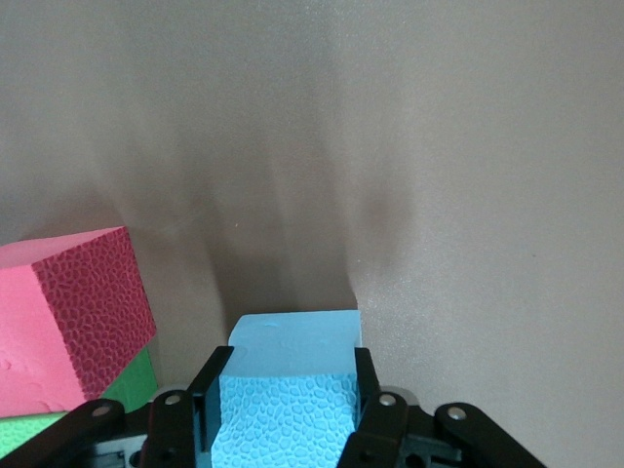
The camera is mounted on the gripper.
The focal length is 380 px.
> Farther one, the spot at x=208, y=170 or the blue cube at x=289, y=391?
the spot at x=208, y=170
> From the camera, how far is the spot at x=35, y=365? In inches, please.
5.5 inches
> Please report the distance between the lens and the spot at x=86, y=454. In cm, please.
9.6 centimetres
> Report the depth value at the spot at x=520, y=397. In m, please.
0.197 metres
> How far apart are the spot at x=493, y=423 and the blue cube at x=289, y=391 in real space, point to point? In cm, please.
6.6 centimetres
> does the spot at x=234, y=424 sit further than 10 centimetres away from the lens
yes
